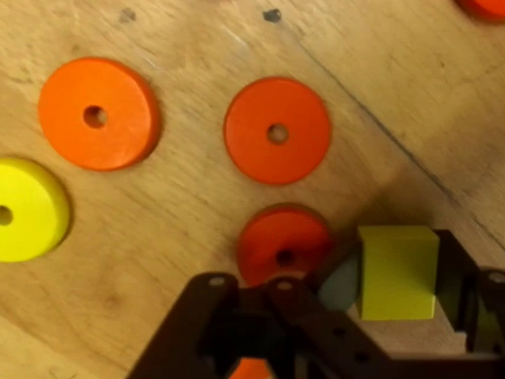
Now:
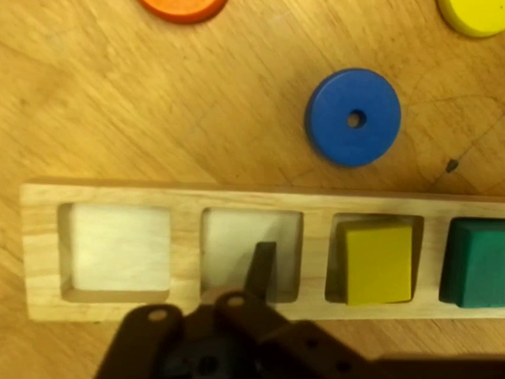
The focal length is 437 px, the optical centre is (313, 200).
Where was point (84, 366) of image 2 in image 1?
out of view
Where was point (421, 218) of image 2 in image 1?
out of view
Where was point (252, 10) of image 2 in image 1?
out of view
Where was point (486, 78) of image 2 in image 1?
out of view
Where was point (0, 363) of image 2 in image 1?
out of view
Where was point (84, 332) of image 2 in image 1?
out of view
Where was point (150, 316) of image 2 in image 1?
on the gripper
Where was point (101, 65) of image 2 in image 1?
out of view
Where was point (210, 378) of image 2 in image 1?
on the gripper
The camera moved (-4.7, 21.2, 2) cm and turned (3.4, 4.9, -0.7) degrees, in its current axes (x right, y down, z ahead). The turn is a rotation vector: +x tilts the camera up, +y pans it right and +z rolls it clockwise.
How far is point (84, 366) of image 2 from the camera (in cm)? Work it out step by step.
In image 1: out of view, so can't triangulate
Depth ≈ 18.3 cm
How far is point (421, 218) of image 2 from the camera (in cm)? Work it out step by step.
In image 1: out of view, so can't triangulate
Depth ≈ 18.1 cm
